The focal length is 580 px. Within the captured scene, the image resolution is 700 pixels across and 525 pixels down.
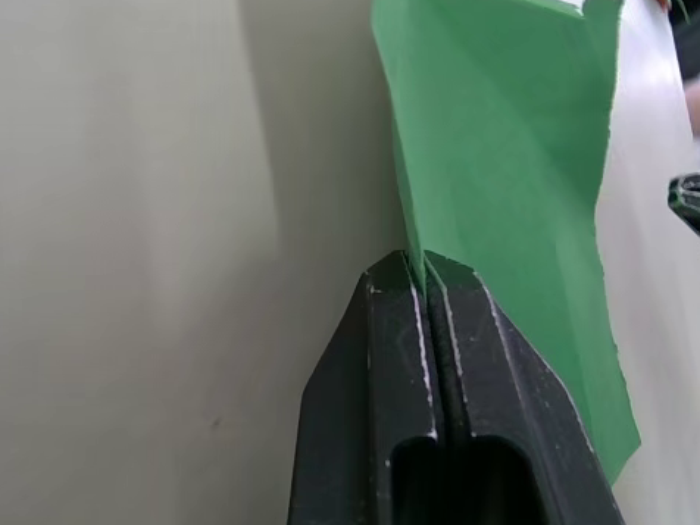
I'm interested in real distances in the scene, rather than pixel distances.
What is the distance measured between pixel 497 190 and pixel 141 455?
0.319ft

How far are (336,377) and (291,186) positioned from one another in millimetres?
41

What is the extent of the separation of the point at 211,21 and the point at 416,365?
0.208 ft

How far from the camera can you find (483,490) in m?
0.062

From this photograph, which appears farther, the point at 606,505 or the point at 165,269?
the point at 165,269

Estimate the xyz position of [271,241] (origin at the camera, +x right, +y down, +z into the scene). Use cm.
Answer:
(-1.2, -0.3, 9.2)

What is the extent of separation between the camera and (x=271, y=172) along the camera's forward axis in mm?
94

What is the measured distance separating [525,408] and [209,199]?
52mm

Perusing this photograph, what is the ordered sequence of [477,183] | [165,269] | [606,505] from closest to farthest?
[606,505]
[165,269]
[477,183]

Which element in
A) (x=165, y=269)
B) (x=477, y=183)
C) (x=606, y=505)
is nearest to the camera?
(x=606, y=505)

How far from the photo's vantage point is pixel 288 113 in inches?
3.90

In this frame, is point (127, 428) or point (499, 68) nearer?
point (127, 428)

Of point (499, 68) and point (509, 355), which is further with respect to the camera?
point (499, 68)

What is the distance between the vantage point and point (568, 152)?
6.31 inches

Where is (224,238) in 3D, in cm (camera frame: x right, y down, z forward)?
(-1.8, -0.4, 8.5)

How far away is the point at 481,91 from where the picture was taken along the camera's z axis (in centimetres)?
13.4

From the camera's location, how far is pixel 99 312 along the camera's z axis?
71mm

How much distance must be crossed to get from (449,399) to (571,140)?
0.122 metres

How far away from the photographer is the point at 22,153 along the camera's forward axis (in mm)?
68

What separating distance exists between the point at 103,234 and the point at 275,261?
27mm

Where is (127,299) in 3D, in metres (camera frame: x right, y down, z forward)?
(-0.028, 0.005, 0.074)

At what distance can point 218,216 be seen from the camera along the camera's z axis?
8.5cm

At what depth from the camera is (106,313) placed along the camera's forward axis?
0.072 m
